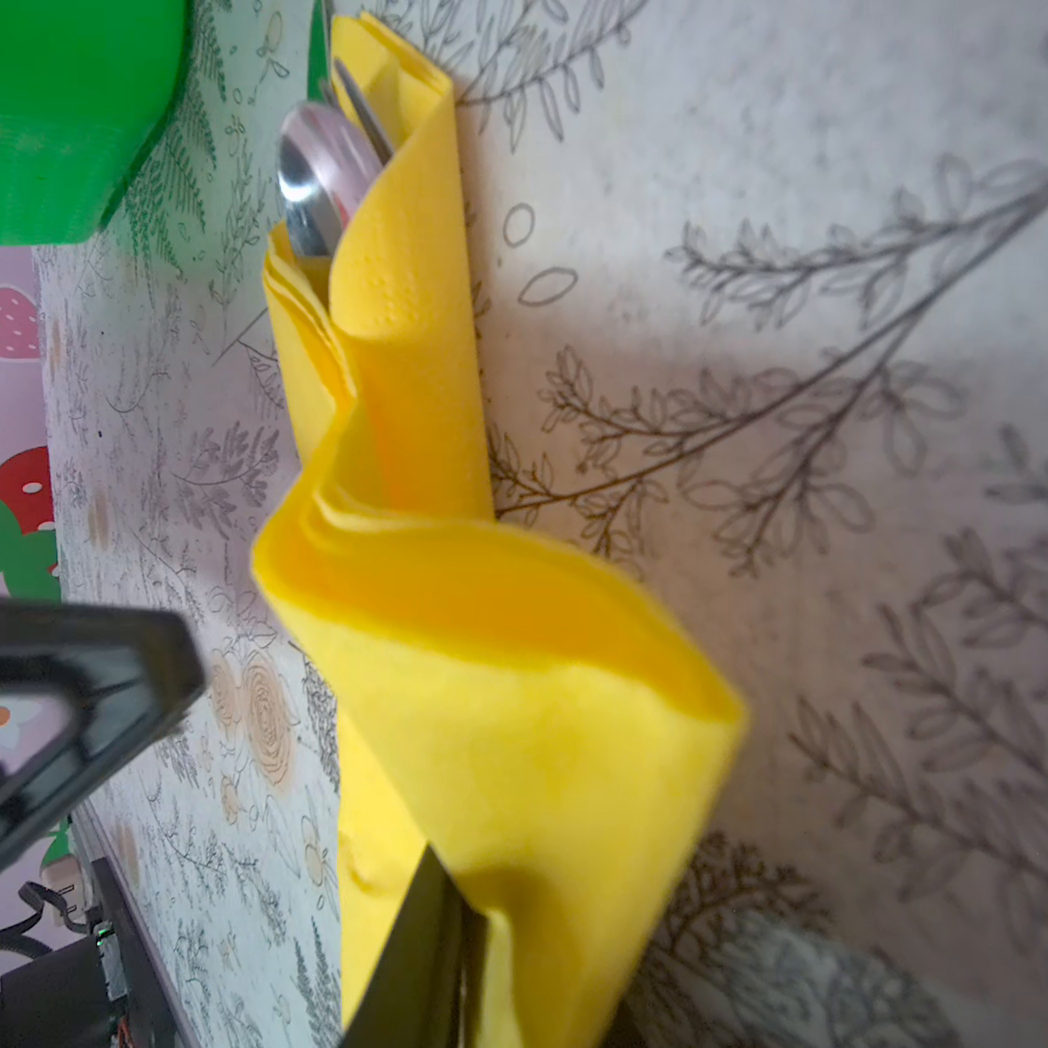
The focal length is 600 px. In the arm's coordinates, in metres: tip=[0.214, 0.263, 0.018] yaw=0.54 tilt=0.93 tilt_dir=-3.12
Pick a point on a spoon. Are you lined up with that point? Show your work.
Spoon: at (316, 176)
Spot straight below the gripper: (526, 841)
Error right in the picture ≈ -0.023 m
Error up in the picture ≈ 0.101 m
Picture right, in the arm's axes = (cos(yaw), sin(yaw)) = (cos(0.54), sin(0.54)) = (0.858, 0.514)
Picture up, in the arm's axes = (-sin(yaw), cos(yaw)) = (-0.514, 0.858)
Move = error right · picture right + error up · picture up = -0.023 · (0.858, 0.514) + 0.101 · (-0.514, 0.858) = (-0.072, 0.075) m
Goal = tip + move = (0.214, 0.263) + (-0.072, 0.075) = (0.142, 0.338) m
Distance to move = √((-0.072)² + 0.075²) = 0.104 m
Lined up (within 0.02 m)? 0.104 ≥ 0.02, so no
